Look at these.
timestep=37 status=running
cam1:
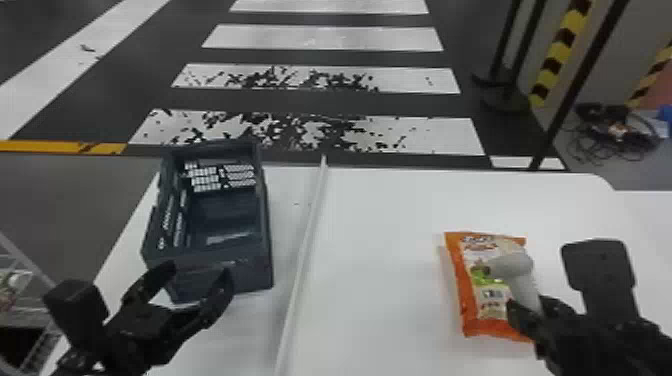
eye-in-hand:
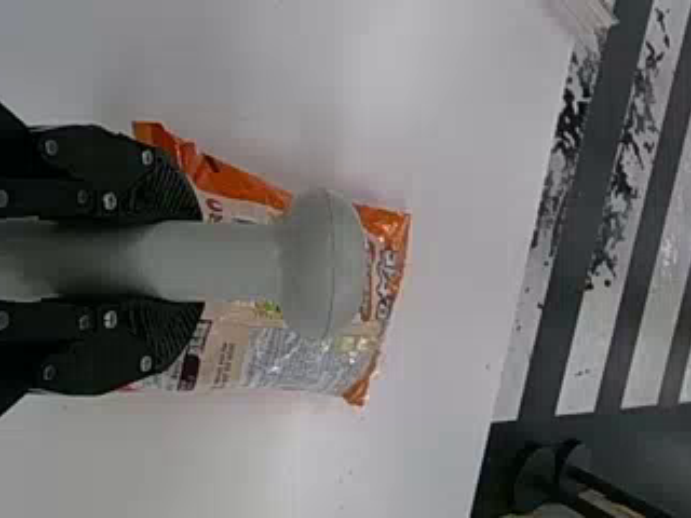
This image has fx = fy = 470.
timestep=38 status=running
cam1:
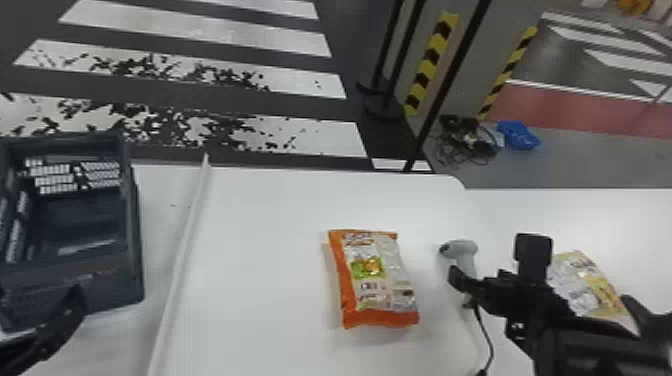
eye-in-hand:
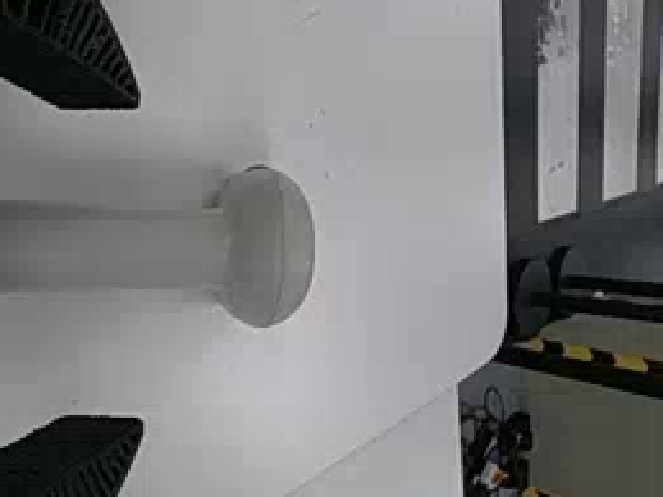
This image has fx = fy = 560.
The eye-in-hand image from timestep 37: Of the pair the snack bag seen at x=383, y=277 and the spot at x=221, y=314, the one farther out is the snack bag seen at x=383, y=277.
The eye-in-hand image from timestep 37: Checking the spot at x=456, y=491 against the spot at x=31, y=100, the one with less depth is the spot at x=31, y=100.
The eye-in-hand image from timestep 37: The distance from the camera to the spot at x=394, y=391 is forty-seven centimetres.
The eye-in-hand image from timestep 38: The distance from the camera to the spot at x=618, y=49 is two hundred seventy-two centimetres.
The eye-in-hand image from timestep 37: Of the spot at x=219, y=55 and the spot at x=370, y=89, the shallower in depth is the spot at x=219, y=55.
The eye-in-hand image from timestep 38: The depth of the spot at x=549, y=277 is two hundred twenty-four centimetres.
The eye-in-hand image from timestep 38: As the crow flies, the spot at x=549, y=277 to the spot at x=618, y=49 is one hundred thirty-one centimetres.
